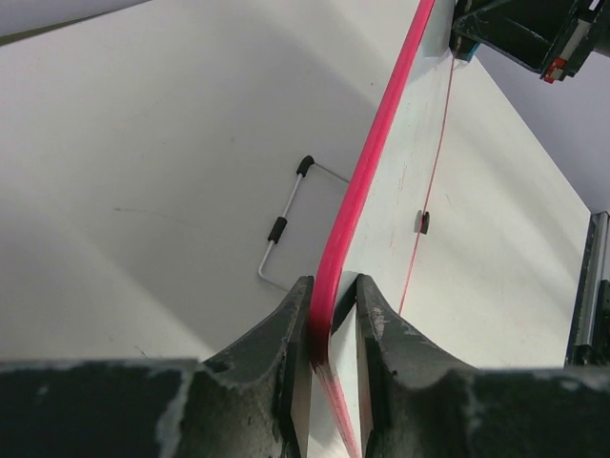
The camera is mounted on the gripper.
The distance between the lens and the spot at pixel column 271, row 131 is 439 millimeters.
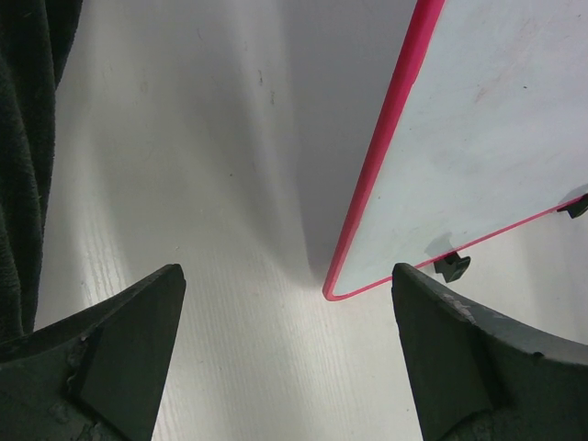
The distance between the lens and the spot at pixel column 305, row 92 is 295 millimeters.
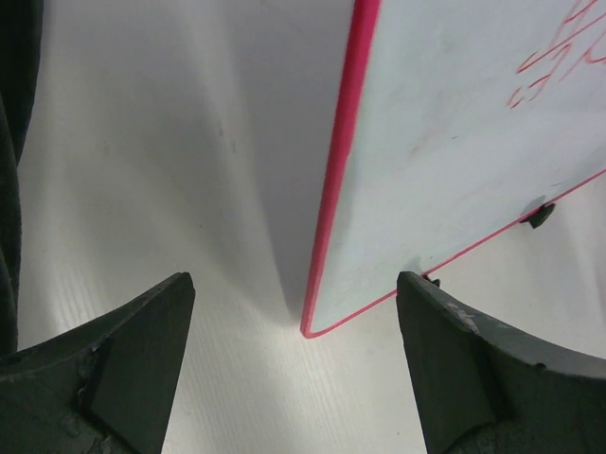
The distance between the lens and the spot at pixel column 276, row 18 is 323 millimeters.
